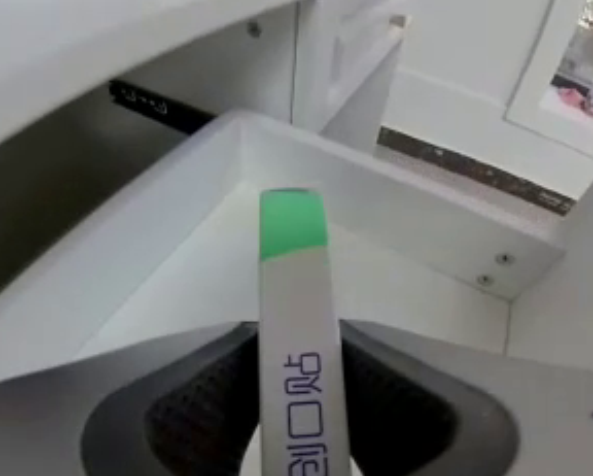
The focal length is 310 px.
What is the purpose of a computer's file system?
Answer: A file system organises how data is stored, named and retrieved on a storage device.
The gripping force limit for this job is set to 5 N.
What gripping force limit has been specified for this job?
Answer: 5 N
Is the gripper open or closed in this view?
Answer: Closed on an object
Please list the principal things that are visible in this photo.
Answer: The photo shows a white drawer, a dark metal drawer rail, a slim box with a green end, white furniture panels and the gripper's dark fingers.
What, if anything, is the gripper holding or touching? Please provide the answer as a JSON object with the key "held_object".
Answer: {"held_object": "slim white box with a green end and purple lettering"}
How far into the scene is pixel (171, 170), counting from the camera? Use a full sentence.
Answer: The scene depth at pixel (171, 170) is 19.3 cm.
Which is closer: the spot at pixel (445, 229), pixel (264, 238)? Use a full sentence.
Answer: Of the spot at pixel (445, 229) and pixel (264, 238), the camera is closer to pixel (264, 238).
